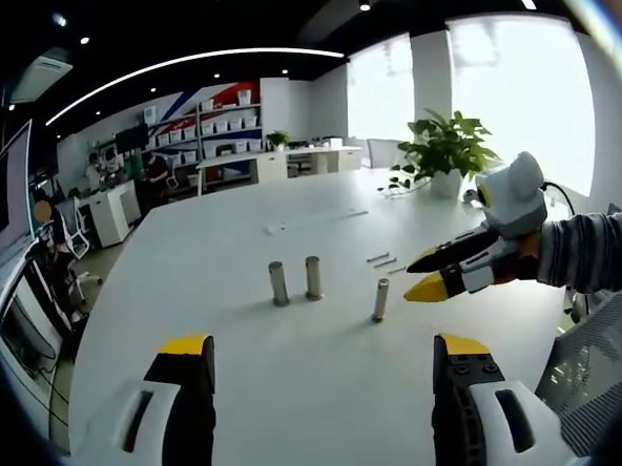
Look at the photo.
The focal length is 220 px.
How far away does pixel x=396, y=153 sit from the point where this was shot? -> The camera sees pixel x=396, y=153 at a depth of 172 centimeters.
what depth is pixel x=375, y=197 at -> The distance between the lens and pixel x=375, y=197 is 77 centimeters.
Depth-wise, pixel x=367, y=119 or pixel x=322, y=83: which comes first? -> Comparing pixel x=367, y=119 and pixel x=322, y=83, the smaller distance from the camera belongs to pixel x=367, y=119.
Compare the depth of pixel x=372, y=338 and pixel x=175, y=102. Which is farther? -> Between pixel x=372, y=338 and pixel x=175, y=102, the greater distance from the camera belongs to pixel x=175, y=102.
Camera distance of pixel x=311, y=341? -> In camera coordinates, pixel x=311, y=341 has a depth of 25 centimeters.
